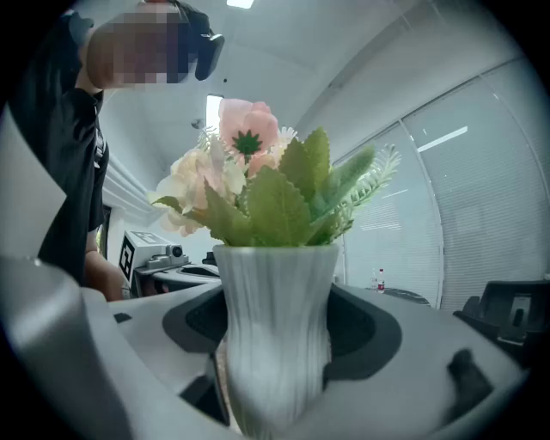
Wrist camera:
> Is the distance from the camera to pixel [310, 114] smaller than the distance from the camera to pixel [290, 239]? Yes or no?
No
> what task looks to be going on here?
Handling a vase of flowers
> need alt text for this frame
Fisheye view of pink and cream flowers with green leaves in a ribbed white vase, with a person standing at the left of an office-like room.
> Can you tell if pixel [363, 117] is closer to the camera than the white ribbed vase seen at [276, 326]? Yes or no?
No
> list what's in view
A vase of flowers, gripper parts, a person wearing a headset, a white device on a table, a bottle with a red cap, a dark chair, and glass panels with blinds.
> depth from camera for pixel [299, 110]
1.81 meters.
> Camera distance of pixel [345, 272]?
Estimated at 1.53 meters.
